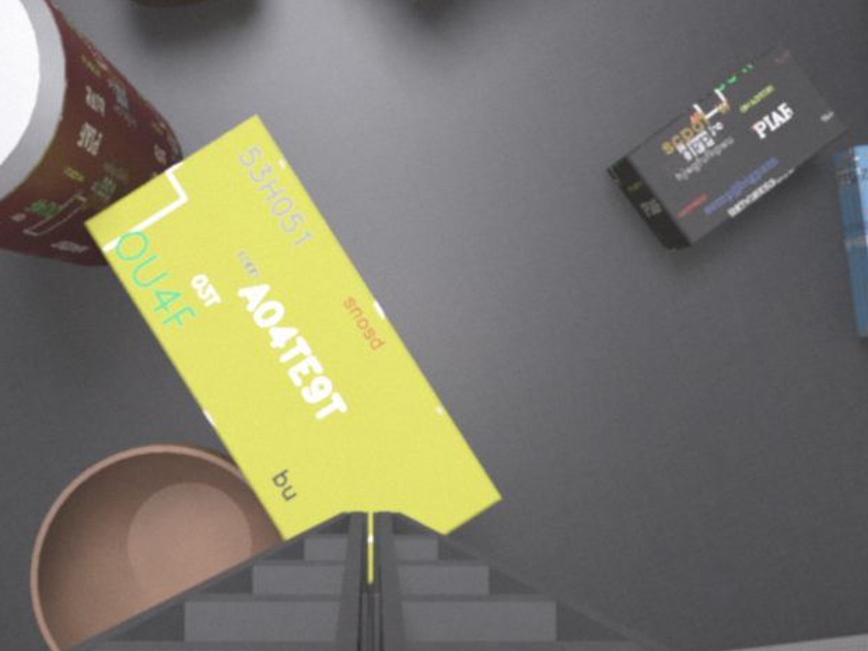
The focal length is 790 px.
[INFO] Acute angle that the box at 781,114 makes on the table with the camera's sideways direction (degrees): 36
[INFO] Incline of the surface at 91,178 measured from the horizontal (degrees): 90
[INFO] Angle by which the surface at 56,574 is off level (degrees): 80
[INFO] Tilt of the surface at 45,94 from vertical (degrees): 45
